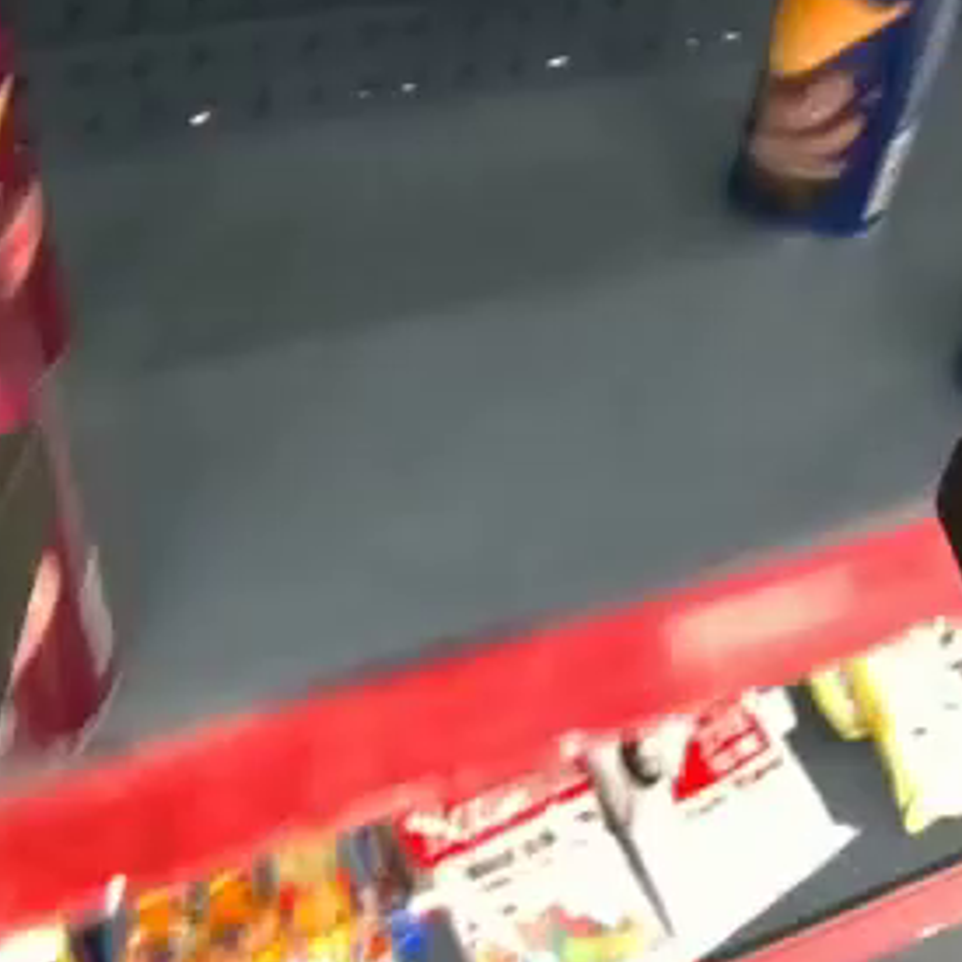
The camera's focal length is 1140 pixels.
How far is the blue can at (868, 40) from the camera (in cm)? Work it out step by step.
True size ≈ 6.1 cm
Edge pixels: (776, 10), (936, 63)
Size in pixels = sqrt((936 - 776)^2 + (63 - 10)^2) = 169 px
Distance = focal length * true size / size in pixels = 1140 * 6.1 / 169 = 41.1 cm
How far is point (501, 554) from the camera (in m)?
0.326
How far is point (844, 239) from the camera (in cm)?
44.8
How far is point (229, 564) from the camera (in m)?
0.323
